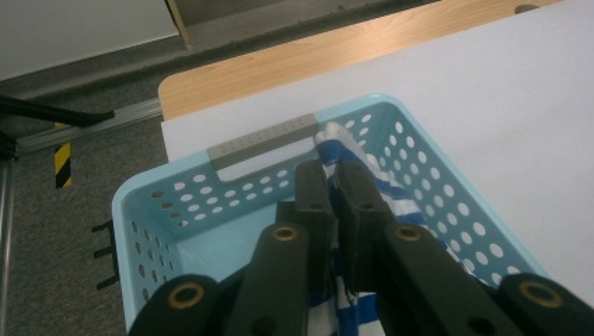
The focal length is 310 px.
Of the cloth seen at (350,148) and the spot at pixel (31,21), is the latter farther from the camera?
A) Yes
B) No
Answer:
A
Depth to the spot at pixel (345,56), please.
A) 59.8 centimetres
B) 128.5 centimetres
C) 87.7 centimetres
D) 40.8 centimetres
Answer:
D
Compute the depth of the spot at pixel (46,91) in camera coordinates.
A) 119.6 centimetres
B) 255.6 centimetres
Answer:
A
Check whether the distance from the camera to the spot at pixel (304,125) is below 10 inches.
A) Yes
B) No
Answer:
A
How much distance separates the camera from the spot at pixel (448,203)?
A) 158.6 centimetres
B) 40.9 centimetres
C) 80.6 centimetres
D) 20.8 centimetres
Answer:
D
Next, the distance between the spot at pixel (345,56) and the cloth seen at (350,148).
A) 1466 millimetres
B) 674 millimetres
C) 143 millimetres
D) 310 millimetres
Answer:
D
